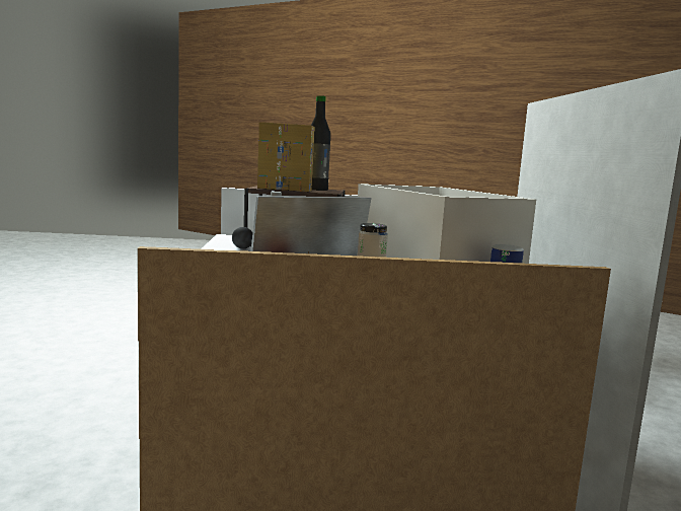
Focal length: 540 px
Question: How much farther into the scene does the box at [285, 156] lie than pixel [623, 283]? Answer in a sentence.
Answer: The distance from the camera to the box at [285, 156] exceeds that to pixel [623, 283] by 0.38 m.

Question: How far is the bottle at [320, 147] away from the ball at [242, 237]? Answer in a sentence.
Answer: In the real scene, the bottle at [320, 147] and the ball at [242, 237] are separated by 0.39 m, point to point.

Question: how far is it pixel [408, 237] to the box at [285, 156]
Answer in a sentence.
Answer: The box at [285, 156] lies at a distance from pixel [408, 237] of about 0.52 m.

